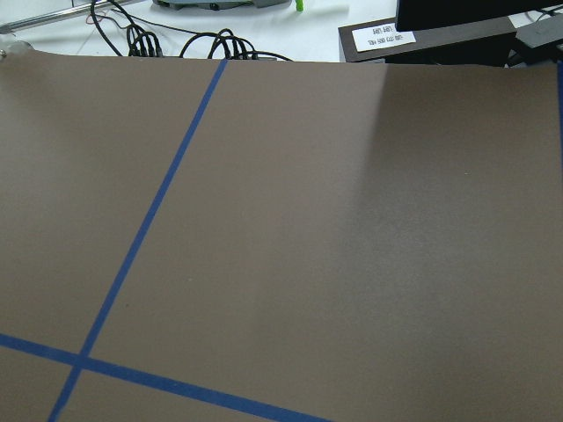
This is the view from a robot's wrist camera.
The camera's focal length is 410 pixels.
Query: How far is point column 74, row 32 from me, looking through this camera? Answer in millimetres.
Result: Looks like 762mm.
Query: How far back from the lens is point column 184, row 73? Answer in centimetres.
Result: 51.3cm from the camera.
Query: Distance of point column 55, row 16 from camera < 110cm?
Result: yes
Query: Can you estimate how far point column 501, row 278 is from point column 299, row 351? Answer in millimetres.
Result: 183mm
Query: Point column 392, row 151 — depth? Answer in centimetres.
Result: The camera is 42.1cm from point column 392, row 151.
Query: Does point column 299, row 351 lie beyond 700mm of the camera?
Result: no
